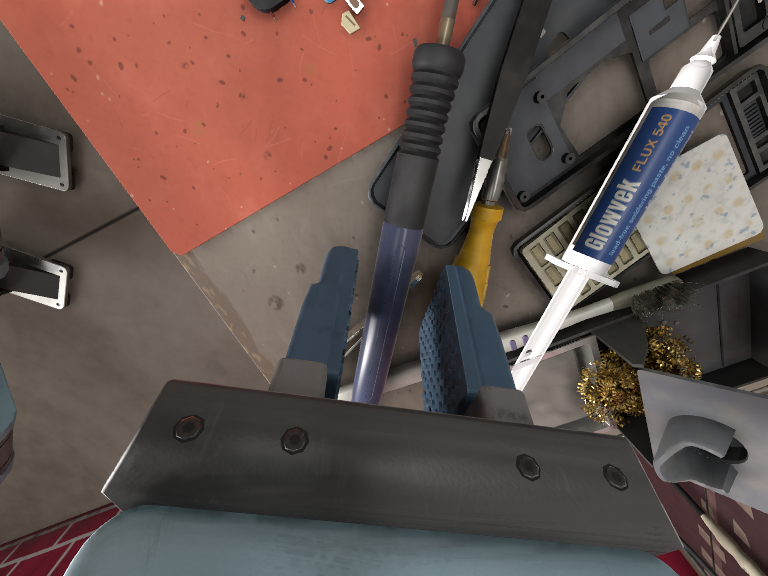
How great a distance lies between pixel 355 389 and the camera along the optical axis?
0.505 feet

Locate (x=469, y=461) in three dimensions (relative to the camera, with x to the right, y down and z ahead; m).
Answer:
(0.016, 0.032, 0.061)

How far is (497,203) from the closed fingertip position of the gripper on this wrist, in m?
0.060

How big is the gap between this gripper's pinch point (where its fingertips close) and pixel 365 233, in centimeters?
3.2

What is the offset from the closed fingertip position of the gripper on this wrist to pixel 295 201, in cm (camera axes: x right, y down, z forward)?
(-4.0, -3.8, 0.8)

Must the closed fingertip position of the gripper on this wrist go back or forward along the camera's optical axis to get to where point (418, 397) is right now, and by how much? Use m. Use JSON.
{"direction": "forward", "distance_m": 0.049}

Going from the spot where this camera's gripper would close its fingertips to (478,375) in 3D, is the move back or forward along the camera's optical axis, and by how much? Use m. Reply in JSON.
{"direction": "back", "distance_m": 0.047}

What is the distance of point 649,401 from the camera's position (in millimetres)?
131

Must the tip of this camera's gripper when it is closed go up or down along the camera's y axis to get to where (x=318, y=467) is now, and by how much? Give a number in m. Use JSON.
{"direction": "down", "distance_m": 0.027}

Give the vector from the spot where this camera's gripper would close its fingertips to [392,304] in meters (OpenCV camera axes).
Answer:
(0.000, 0.004, 0.002)

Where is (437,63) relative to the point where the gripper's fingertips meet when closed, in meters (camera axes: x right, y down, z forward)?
(0.013, -0.071, -0.029)

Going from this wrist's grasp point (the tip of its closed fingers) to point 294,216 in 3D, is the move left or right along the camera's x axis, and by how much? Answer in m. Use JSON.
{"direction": "left", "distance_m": 0.041}

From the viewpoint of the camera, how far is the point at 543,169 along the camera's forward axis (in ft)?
0.436

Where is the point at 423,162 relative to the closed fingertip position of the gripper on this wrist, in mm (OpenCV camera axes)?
(10, -45, -18)

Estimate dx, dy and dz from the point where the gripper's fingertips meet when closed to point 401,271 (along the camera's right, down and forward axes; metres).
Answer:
(0.004, -0.009, -0.003)

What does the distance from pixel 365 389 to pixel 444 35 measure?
0.444 ft

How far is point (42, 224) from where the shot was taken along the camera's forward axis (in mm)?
786

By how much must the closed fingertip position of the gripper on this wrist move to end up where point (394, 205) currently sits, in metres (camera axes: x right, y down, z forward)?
(0.001, -0.032, -0.011)
